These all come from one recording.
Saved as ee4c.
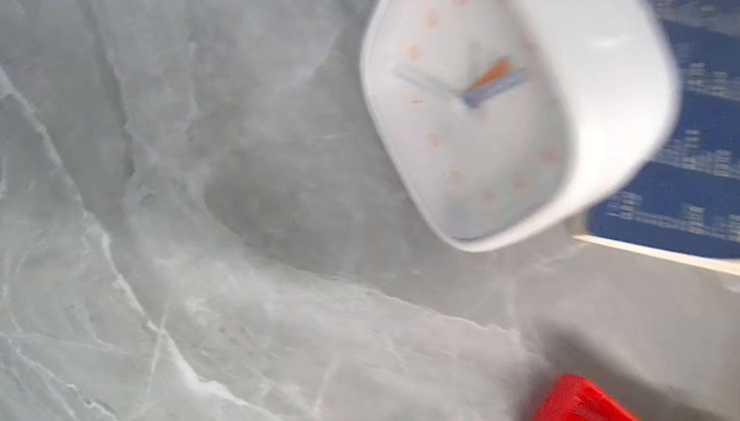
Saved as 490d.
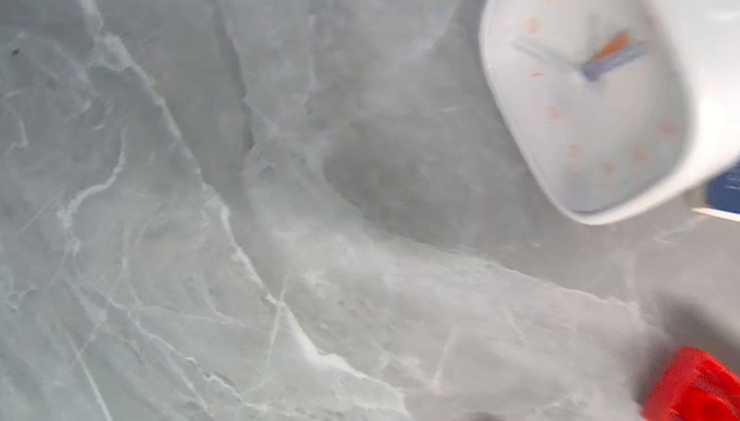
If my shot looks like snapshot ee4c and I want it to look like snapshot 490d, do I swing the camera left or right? left
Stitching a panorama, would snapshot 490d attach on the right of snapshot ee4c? no
